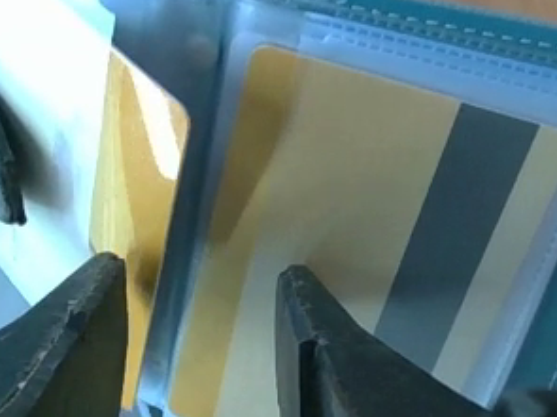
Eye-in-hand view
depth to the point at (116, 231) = 146 mm.
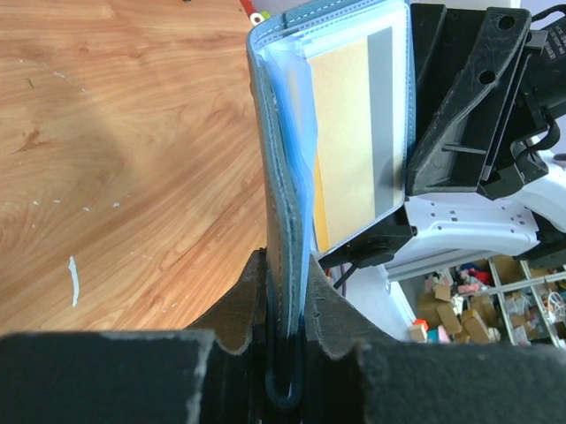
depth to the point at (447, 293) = 4034 mm.
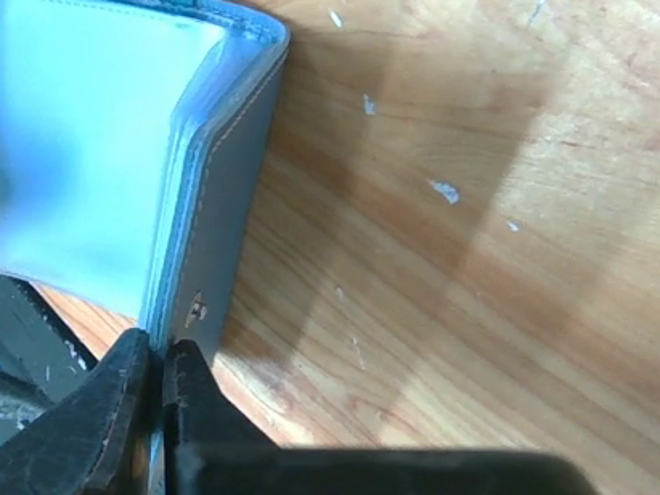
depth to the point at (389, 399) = 175 mm.
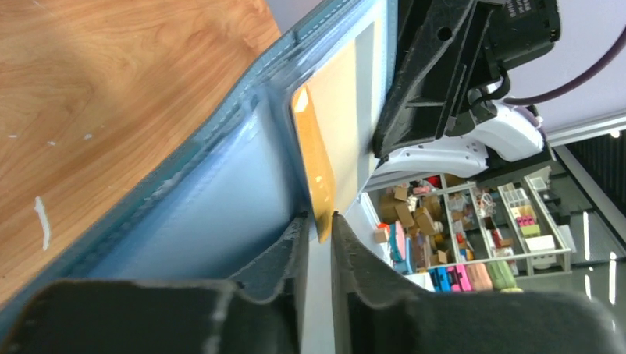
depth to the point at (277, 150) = 107 mm.
